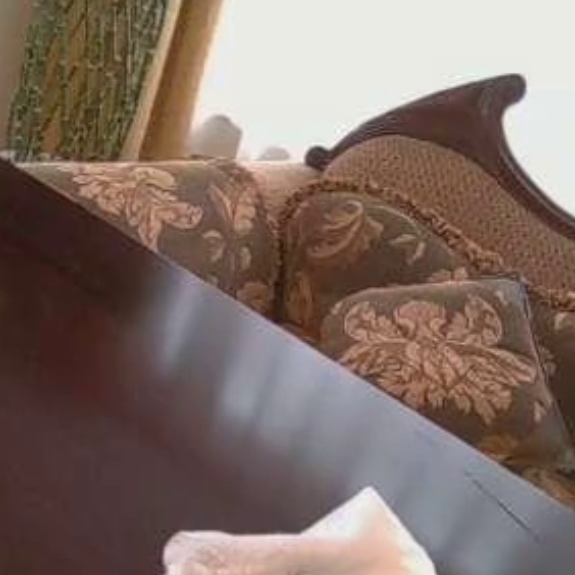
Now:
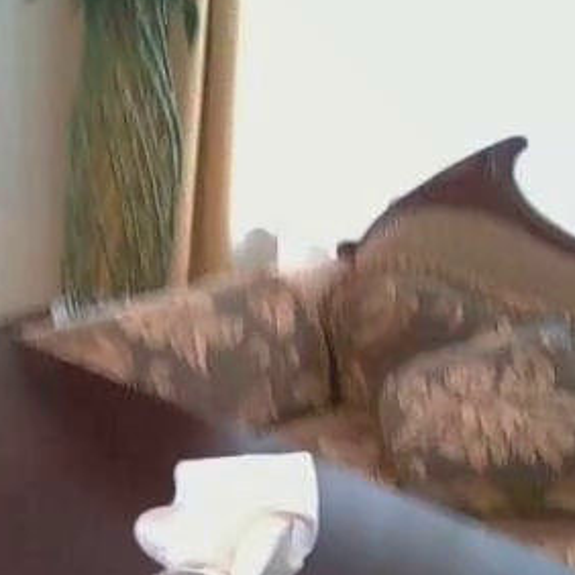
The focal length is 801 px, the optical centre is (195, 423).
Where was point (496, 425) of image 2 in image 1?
[437, 368]
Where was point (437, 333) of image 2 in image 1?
[394, 265]
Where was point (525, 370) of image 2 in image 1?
[474, 320]
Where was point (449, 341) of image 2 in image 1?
[404, 276]
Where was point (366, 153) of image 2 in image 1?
[351, 63]
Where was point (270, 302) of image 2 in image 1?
[231, 194]
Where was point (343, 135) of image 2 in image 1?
[333, 37]
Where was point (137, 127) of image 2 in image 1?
out of view
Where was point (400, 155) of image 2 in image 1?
[386, 73]
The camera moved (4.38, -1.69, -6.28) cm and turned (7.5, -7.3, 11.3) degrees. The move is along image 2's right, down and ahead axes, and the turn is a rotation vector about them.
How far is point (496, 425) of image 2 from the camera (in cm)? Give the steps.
Same point in image 1: (437, 368)
Lens distortion: small
Corrected for the turn = (437, 368) rotated by (-7.5, 7.3, -11.3) degrees = (546, 414)
Parallax in x = 546 - 496 = 50 px
Pixels from centre = 546 - 195 = 351 px
Depth = (focal length × move right - pixels from centre × move ahead) / parallax = (801 × 4.38 - 351 × (-6.28)) / 50 = (3508.38 - (-2204.28)) / 50 = 5712.66 / 50 = 114.3 cm
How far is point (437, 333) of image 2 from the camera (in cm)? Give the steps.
Same point in image 1: (394, 265)
Lens distortion: small
Corrected for the turn = (394, 265) rotated by (-7.5, 7.3, -11.3) degrees = (475, 321)
Parallax in x = 475 - 437 = 38 px
Pixels from centre = 475 - 195 = 280 px
Depth = (focal length × move right - pixels from centre × move ahead) / parallax = (801 × 4.38 - 280 × (-6.28)) / 38 = (3508.38 - (-1758.4)) / 38 = 5266.78 / 38 = 138.6 cm
